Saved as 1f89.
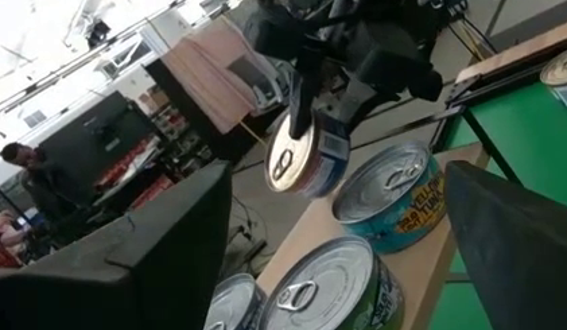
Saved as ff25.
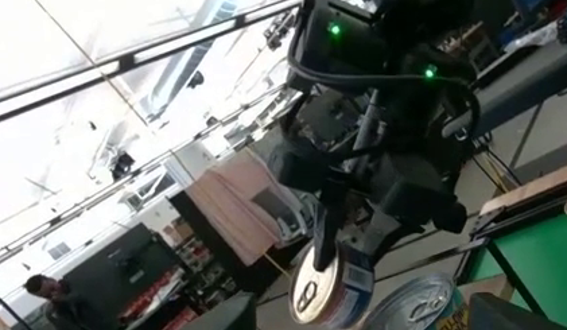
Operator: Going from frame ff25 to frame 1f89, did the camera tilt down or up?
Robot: Down
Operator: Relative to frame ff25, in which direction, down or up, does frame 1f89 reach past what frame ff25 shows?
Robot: Down
